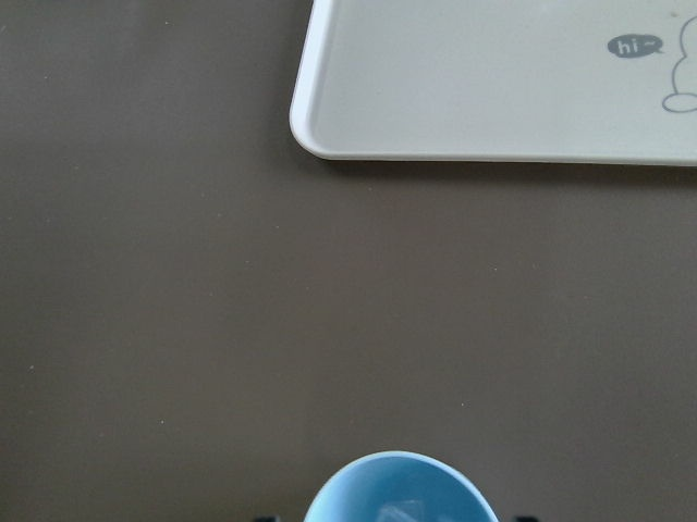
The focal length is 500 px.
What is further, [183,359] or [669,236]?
[183,359]

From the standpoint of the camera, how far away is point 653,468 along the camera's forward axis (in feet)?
0.756

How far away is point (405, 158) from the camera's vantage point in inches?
11.96

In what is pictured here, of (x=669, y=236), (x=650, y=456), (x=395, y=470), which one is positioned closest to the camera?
(x=395, y=470)

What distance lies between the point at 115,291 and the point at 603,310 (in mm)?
304

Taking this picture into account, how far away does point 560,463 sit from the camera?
24.2cm

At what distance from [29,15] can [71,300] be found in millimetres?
297

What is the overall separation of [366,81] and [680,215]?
20.1cm

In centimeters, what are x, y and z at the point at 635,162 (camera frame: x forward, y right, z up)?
(26.5, 15.0, 5.1)

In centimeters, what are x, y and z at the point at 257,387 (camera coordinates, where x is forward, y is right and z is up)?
(29.7, -5.4, -7.6)

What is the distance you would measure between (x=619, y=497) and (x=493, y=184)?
170mm

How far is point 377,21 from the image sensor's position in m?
0.347

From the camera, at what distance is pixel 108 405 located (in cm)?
32.3

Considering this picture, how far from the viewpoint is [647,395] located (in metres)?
0.239

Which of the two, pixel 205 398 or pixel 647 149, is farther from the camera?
pixel 205 398

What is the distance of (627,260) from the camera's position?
0.259m

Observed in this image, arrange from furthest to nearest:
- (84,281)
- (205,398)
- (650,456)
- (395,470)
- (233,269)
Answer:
(84,281) → (233,269) → (205,398) → (650,456) → (395,470)

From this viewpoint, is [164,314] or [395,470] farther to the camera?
[164,314]

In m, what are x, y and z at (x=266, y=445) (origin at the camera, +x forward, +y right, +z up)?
(0.286, -0.047, -0.106)

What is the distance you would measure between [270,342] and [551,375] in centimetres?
15.7

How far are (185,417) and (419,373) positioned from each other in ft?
0.476

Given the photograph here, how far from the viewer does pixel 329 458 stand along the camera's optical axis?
273mm

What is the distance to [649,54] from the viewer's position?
28.5 centimetres
